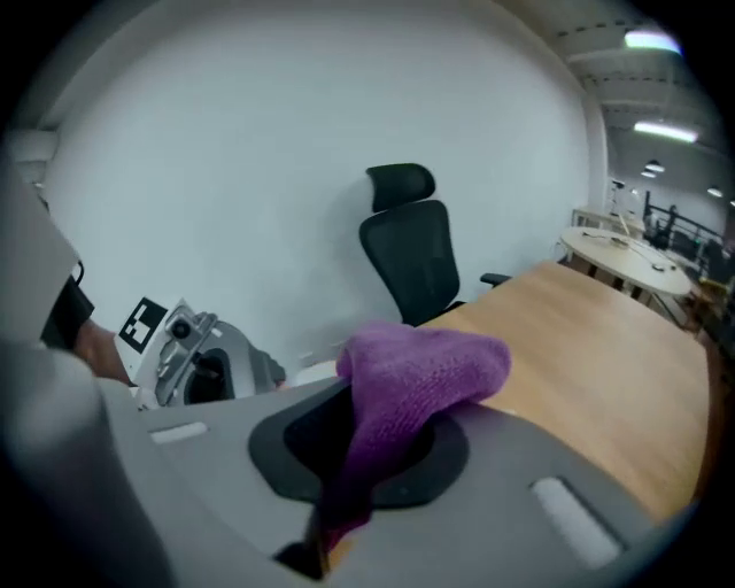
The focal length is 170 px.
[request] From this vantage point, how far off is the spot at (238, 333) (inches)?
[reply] Roughly 5.5 inches.
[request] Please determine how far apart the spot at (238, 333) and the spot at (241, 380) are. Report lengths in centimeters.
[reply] Roughly 5.0 centimeters.
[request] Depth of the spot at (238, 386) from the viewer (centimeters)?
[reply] Roughly 10.3 centimeters.
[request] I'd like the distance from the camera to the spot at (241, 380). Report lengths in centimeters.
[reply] Roughly 10.7 centimeters.
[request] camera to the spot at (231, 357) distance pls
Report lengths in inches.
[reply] Roughly 4.7 inches.
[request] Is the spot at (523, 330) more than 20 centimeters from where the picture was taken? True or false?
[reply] True.
